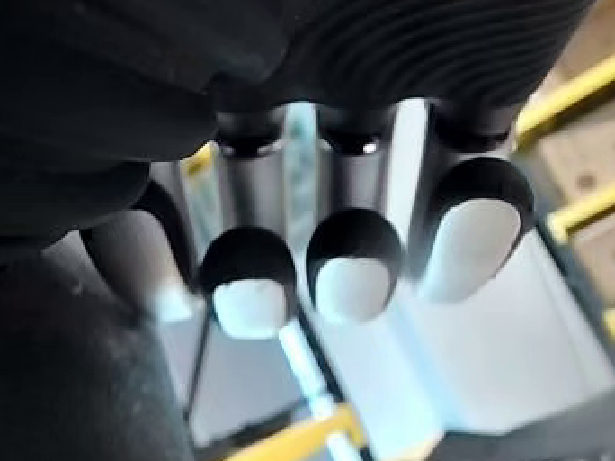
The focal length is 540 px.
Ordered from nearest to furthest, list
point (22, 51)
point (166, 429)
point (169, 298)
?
point (22, 51), point (166, 429), point (169, 298)

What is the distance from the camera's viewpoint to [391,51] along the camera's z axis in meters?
0.09

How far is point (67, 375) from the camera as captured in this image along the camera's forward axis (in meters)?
0.06

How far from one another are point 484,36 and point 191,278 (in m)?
0.07

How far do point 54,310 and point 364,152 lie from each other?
0.07m

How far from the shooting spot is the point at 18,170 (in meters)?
0.06

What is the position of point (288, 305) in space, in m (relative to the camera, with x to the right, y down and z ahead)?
(-0.004, 0.017, 0.118)

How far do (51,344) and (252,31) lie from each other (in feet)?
0.14

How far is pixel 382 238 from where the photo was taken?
12.1cm

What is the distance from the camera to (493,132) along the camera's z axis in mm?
104

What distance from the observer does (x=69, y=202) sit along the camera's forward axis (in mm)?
67

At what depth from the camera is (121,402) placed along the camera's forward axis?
6.7 centimetres

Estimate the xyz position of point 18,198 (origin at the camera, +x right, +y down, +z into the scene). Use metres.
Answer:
(-0.033, -0.004, 0.062)

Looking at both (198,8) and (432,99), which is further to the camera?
(432,99)

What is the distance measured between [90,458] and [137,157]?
36 millimetres

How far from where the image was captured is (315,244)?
123mm

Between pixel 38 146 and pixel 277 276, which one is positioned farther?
pixel 277 276

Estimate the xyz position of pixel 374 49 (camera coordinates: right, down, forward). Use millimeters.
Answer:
(10, -25, 84)

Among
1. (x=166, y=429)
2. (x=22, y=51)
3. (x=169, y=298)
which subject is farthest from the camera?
(x=169, y=298)

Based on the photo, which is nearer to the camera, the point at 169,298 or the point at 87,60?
the point at 87,60

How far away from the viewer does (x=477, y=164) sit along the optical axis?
4.20 inches

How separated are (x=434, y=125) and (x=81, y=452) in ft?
0.27

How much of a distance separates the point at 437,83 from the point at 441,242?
3.5 cm
